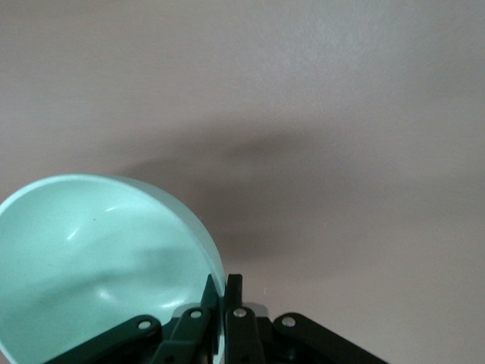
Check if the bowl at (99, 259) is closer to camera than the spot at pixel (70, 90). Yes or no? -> yes
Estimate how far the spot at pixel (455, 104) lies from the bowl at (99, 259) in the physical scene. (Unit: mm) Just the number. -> 266
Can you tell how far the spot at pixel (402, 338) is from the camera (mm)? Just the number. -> 277
